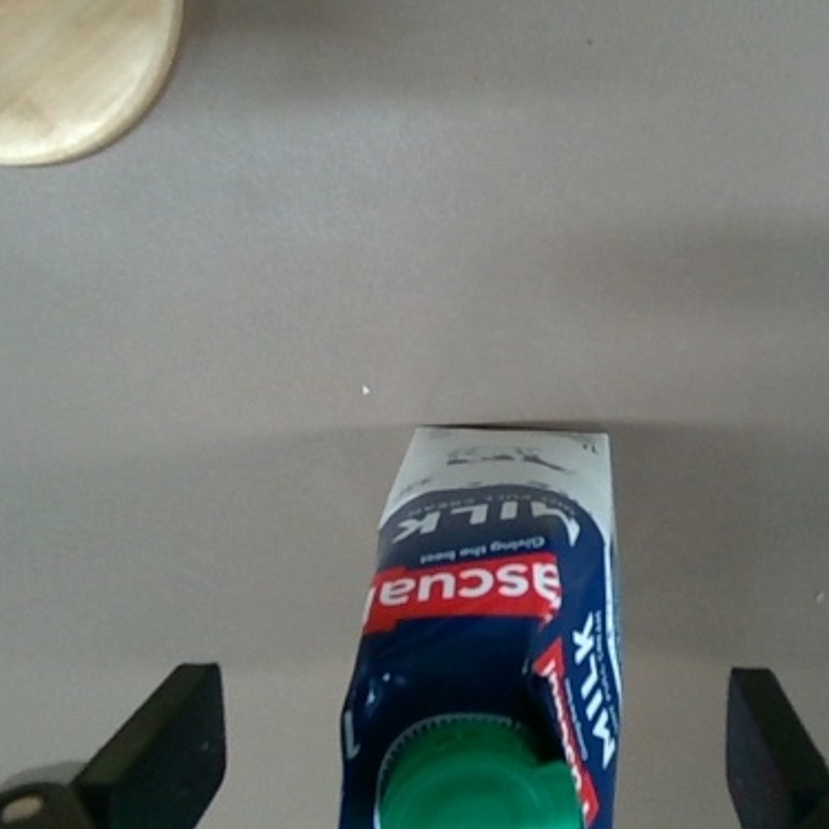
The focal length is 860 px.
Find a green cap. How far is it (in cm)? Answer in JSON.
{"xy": [474, 827], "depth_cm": 14.5}
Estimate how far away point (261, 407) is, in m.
0.332
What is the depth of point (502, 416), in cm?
33.0
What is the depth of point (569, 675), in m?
0.168
